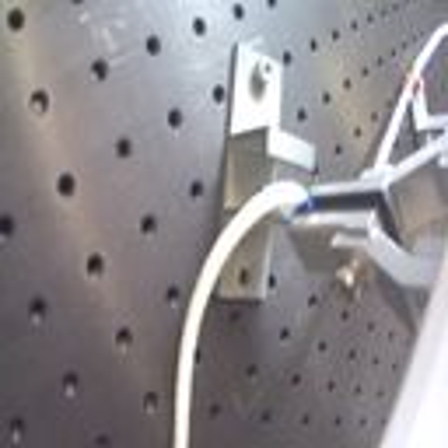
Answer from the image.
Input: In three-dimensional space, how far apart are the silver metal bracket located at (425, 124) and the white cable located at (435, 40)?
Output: approx. 73 millimetres
